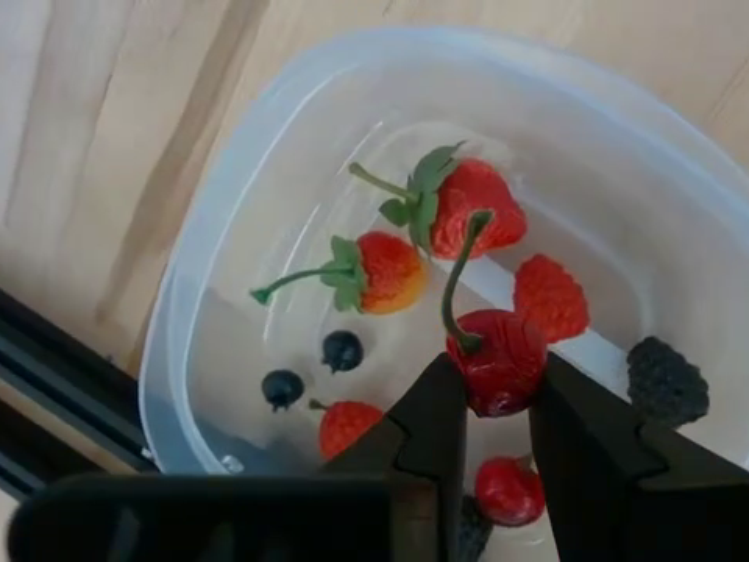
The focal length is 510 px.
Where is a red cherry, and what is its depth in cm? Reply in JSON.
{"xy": [506, 483], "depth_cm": 17.5}
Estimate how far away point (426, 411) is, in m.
0.075
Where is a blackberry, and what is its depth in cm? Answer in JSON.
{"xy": [670, 389], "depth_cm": 15.2}
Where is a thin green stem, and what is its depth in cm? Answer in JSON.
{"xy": [261, 294], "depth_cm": 19.7}
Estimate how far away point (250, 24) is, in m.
0.178
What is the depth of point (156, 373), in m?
0.161
